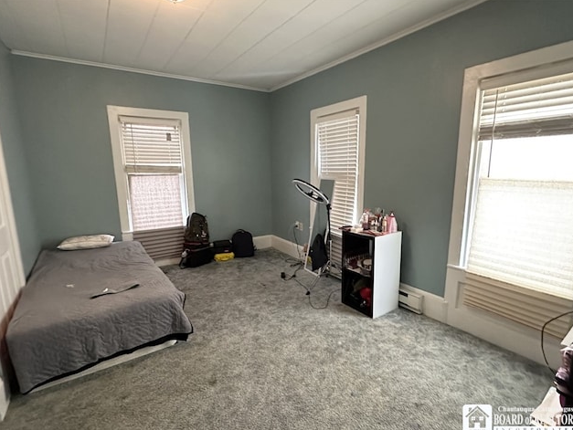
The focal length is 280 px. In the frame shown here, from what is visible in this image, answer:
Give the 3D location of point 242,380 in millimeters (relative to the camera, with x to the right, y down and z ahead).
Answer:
(-278, 1048, 1804)

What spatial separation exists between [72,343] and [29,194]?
2.04 meters

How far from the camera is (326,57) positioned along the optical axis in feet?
10.1

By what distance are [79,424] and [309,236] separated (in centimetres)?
290

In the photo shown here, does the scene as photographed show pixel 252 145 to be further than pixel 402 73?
Yes

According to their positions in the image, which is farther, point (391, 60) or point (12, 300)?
point (391, 60)

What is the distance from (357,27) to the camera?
2371 millimetres

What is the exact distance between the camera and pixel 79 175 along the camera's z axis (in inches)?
130

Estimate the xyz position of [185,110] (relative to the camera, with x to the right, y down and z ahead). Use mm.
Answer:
(-1348, -1410, 3814)

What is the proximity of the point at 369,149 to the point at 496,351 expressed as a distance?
198 cm

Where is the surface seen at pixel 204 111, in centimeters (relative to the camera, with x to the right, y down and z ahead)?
(-114, -144, 395)

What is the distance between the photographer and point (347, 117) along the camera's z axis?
10.3ft

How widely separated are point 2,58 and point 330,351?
3.76m

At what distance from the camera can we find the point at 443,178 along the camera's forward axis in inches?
91.0

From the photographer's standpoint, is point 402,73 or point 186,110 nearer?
point 402,73

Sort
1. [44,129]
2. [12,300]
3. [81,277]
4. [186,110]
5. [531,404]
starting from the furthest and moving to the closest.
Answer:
[186,110] > [44,129] > [81,277] > [12,300] > [531,404]

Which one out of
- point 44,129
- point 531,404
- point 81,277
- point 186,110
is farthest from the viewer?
point 186,110

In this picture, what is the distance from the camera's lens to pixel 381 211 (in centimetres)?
281

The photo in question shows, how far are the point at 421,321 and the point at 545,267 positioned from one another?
0.99 m

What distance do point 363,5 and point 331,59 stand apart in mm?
1125

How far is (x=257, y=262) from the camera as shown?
404 cm

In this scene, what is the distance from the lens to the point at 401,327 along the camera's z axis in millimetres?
2385

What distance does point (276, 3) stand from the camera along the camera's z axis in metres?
2.00
